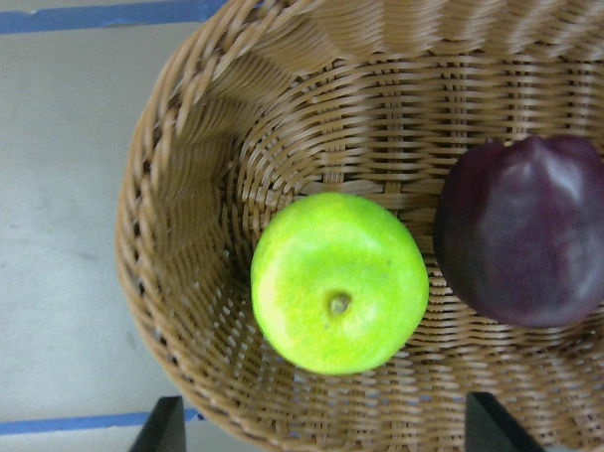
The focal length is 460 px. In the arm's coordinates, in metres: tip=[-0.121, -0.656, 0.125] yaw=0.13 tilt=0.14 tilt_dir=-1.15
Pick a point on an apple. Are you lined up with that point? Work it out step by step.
Apple: at (339, 282)
Spot straight below the gripper: (311, 353)
Error right in the picture: about 0.011 m
Error up in the picture: about 0.031 m
Picture right, in the arm's axes = (cos(yaw), sin(yaw)) = (cos(0.13), sin(0.13)) = (0.992, 0.130)
Picture up, in the arm's axes = (-sin(yaw), cos(yaw)) = (-0.130, 0.992)
Move = error right * picture right + error up * picture up = 0.011 * (0.992, 0.130) + 0.031 * (-0.130, 0.992) = (0.007, 0.032) m
Target = tip + move = (-0.121, -0.656) + (0.007, 0.032) = (-0.114, -0.624) m
Length of the move = sqrt(0.007^2 + 0.032^2) = 0.033 m
Lined up (within 0.02 m)? 0.033 >= 0.02, so no
